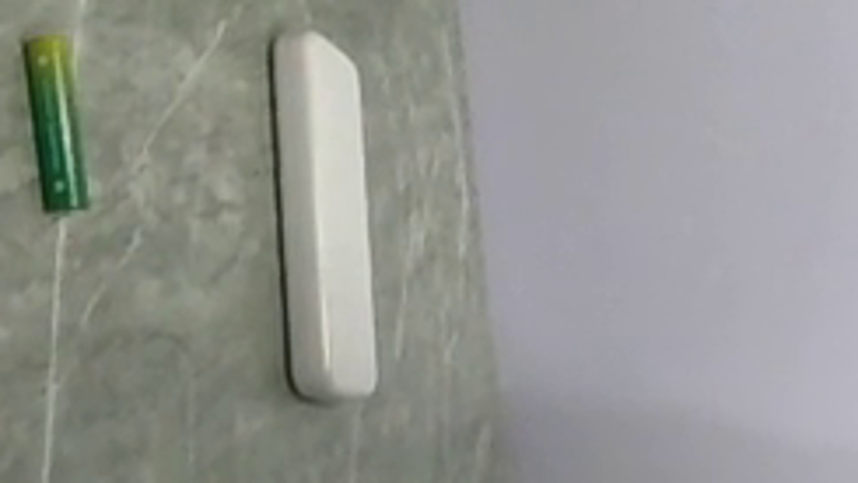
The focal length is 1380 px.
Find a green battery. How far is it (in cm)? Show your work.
Position in the image: (64, 190)
Edges: (45, 35), (67, 212)
Size in the image = √((67 − 45)² + (212 − 35)²) = 178 px
Real size ≈ 4.4 cm
Depth = focal length × real size ÷ size in the image = 1380 × 4.4 ÷ 178 = 34.1 cm
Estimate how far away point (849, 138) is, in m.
0.785
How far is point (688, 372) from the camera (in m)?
0.824
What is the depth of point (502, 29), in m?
0.814
